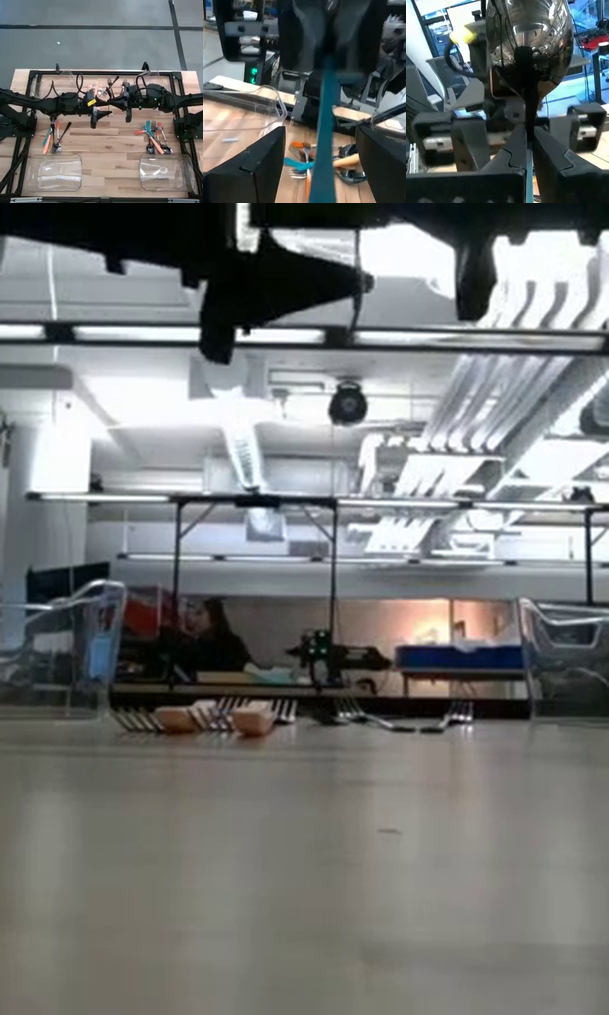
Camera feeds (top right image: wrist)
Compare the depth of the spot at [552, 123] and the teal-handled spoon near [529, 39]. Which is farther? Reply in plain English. Comparing the spot at [552, 123] with the teal-handled spoon near [529, 39], the object at greater depth is the spot at [552, 123].
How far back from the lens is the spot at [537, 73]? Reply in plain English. The distance between the lens and the spot at [537, 73] is 9.6 centimetres.
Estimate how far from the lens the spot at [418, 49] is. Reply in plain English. The distance between the lens and the spot at [418, 49] is 317.1 centimetres.
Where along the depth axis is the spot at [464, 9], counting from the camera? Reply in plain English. By my estimate, the spot at [464, 9] is 292.8 centimetres from the camera.
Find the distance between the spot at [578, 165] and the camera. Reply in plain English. Looking through the camera, the spot at [578, 165] is about 6.1 centimetres away.
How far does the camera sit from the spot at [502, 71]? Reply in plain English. In this image, the depth of the spot at [502, 71] is roughly 10.0 centimetres.
